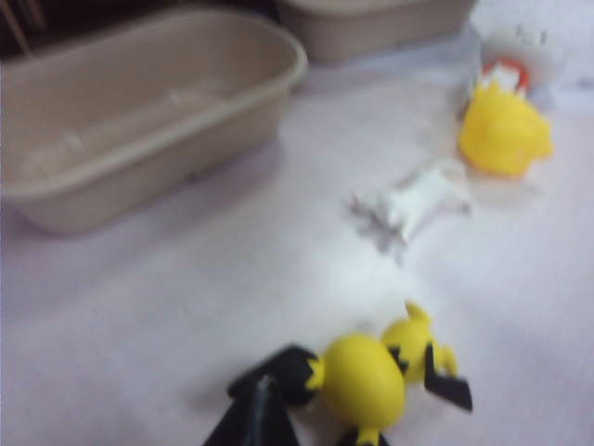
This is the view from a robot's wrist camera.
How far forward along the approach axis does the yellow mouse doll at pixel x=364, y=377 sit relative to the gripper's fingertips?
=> ~2.7 cm
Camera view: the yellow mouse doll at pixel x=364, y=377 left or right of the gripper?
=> Right
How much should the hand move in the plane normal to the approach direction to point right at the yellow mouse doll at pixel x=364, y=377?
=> Right by 2.7 cm, then down by 2.5 cm
